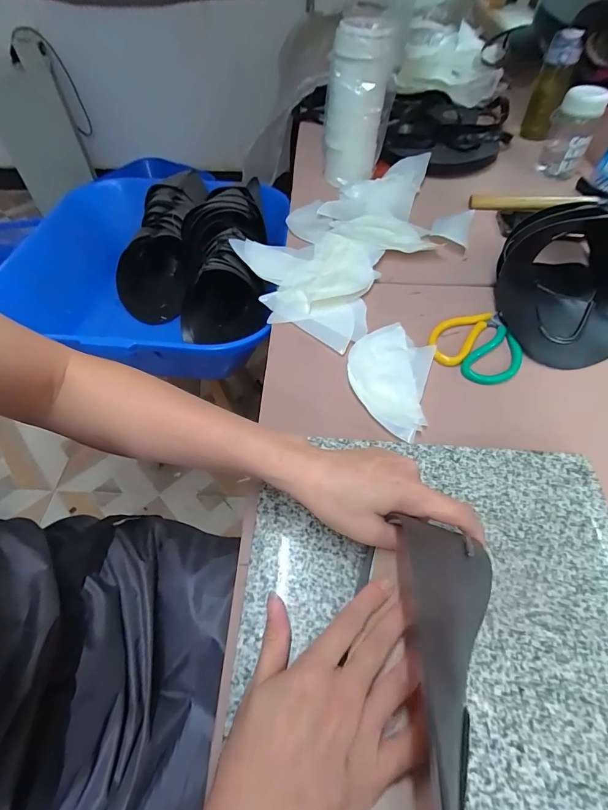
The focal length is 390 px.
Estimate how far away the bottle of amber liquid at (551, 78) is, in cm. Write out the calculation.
Endpoints: (573, 28), (530, 140)
True span: about 24.4 cm
Apparent span = sqrt((573 - 530)^2 + (140 - 28)^2) = 120 px
Depth = focal length * true span / apparent span = 390 * 24.4 / 120 = 79.3 cm
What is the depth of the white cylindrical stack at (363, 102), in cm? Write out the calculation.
Endpoints: (366, 15), (348, 185)
True span: about 28.7 cm
Apparent span = sqrt((366 - 348)^2 + (185 - 15)^2) = 171 px
Depth = focal length * true span / apparent span = 390 * 28.7 / 171 = 65.5 cm
